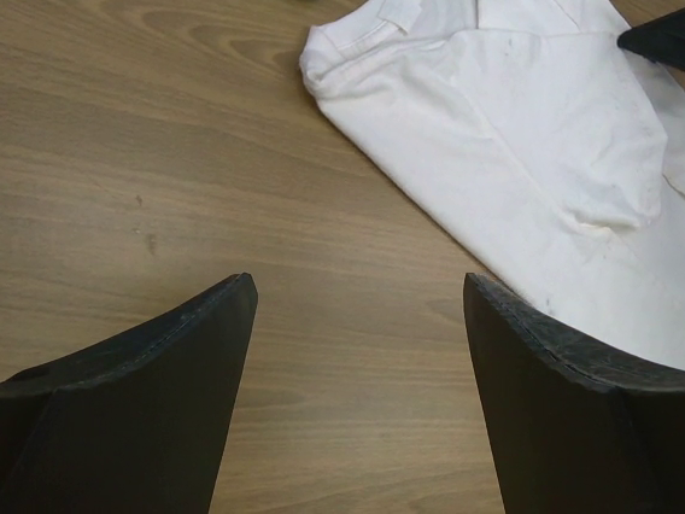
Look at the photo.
The cloth at 557,151 sits 29.0cm from the gripper's fingertips.
